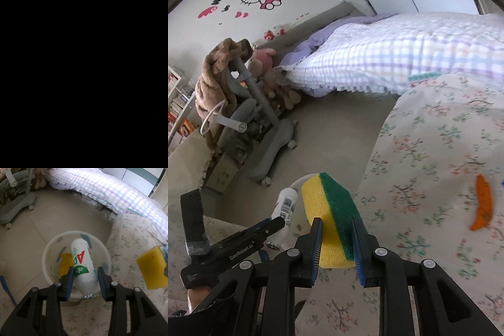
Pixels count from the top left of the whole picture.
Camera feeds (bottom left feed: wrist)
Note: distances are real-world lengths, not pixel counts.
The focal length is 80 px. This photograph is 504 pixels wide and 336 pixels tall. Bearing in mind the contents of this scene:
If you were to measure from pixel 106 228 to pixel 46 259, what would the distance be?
668 mm

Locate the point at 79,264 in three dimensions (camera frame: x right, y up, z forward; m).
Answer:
(-0.007, -0.019, 0.119)

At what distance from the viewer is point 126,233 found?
270 millimetres

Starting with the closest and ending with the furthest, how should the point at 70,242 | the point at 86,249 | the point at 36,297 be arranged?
1. the point at 36,297
2. the point at 86,249
3. the point at 70,242

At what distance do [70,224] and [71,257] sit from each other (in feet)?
1.458

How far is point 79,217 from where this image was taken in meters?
0.714

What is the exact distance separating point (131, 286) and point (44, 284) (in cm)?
44.5

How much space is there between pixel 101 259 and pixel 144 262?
0.453 ft

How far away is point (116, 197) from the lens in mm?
400

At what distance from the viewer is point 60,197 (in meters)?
0.831

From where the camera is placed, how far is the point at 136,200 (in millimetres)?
345

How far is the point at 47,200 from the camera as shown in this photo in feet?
2.477

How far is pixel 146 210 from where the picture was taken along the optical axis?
328mm

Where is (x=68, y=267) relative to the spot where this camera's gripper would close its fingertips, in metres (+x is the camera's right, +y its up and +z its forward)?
(-0.058, -0.025, 0.154)

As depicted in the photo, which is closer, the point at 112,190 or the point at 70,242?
the point at 70,242

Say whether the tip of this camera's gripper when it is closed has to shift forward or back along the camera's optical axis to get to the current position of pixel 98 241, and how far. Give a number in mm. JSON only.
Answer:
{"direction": "forward", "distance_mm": 106}

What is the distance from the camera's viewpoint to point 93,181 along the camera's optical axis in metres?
0.425

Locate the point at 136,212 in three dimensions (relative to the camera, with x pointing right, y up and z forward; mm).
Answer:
(316, 235, 357)

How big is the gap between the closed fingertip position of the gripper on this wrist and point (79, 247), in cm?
3.9

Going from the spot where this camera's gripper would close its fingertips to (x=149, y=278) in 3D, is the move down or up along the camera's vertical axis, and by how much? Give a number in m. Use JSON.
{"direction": "down", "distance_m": 0.025}

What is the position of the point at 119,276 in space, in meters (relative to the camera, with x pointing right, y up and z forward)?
(0.095, -0.067, 0.191)

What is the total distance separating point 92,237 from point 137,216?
0.310 meters

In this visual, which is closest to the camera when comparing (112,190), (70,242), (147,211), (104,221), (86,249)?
(86,249)

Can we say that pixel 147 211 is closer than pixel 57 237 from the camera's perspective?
No

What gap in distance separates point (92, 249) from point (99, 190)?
46.7 cm

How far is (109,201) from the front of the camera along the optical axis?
44.0cm

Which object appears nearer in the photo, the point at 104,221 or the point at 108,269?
the point at 108,269
